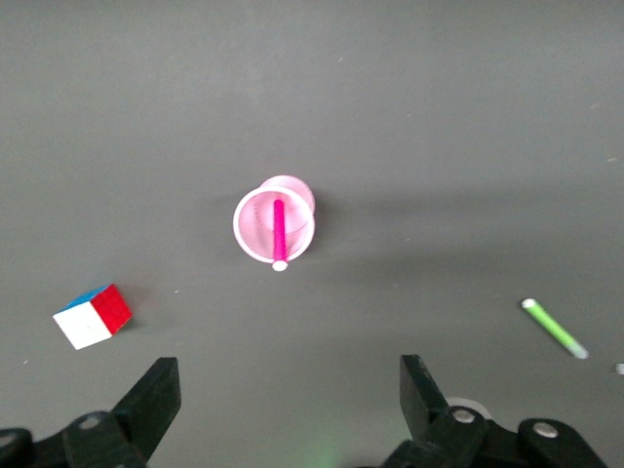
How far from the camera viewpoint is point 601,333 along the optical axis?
555mm

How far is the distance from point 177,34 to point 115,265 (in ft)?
1.083

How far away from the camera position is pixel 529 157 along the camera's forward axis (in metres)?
0.481

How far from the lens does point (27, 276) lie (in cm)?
56.6

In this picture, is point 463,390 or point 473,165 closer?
point 473,165

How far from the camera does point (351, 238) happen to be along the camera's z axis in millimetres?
526

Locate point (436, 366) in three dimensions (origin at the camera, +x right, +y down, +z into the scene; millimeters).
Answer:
(188, 199, 584)

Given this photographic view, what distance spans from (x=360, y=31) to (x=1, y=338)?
70.9cm

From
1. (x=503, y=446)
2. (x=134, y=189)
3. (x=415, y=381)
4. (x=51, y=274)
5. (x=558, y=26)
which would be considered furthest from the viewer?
(x=51, y=274)

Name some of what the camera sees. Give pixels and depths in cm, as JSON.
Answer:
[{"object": "colour cube", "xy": [93, 316], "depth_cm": 51.5}]

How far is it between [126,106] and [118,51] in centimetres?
6.5

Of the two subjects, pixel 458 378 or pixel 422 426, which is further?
pixel 458 378

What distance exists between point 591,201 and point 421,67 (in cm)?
28.7

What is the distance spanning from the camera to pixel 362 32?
1.460 ft

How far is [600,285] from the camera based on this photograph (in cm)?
53.1

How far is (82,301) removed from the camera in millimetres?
525

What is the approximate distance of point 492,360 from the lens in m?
0.577

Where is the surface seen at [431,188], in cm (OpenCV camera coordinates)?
(15.4, -6.6, 50.0)
